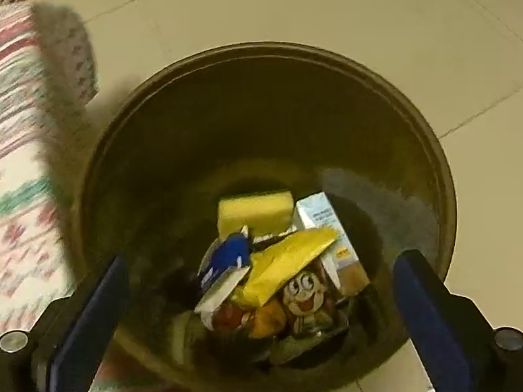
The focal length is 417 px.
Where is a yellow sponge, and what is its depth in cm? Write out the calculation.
Pixel: (255, 209)
Edges: (254, 193), (257, 236)
Apparent size = √((257 - 254)² + (236 - 193)²) = 43 px
True size ≈ 5.2 cm
Distance from the camera = focal length · true size / apparent size = 417 · 5.2 / 43 = 50.4 cm
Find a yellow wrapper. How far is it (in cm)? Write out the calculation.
Pixel: (286, 265)
Edges: (235, 301), (324, 226)
Apparent size = √((324 - 235)² + (301 - 226)²) = 116 px
True size ≈ 12.3 cm
Distance from the camera = focal length · true size / apparent size = 417 · 12.3 / 116 = 44.2 cm
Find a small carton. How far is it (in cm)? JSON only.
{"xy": [326, 221], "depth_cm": 44.4}
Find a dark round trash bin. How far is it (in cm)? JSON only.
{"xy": [151, 133], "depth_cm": 32.4}
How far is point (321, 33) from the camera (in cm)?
72.4
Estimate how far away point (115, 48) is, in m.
0.75
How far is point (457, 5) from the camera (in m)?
0.75
